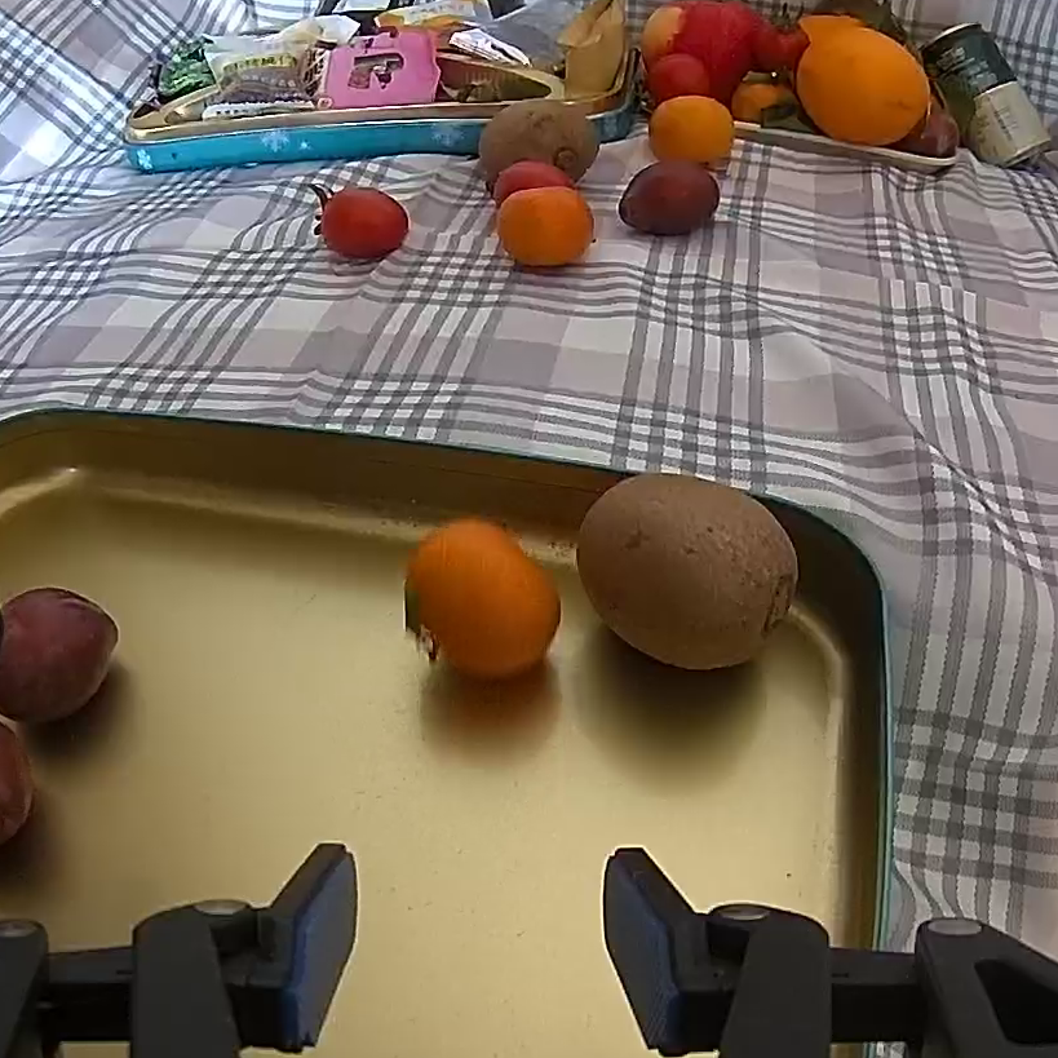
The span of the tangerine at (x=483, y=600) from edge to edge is 46 mm.
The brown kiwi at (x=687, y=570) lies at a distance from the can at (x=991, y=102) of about 472 mm.
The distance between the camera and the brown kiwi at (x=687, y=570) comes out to 238 mm.
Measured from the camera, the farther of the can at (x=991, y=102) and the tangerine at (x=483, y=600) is the can.
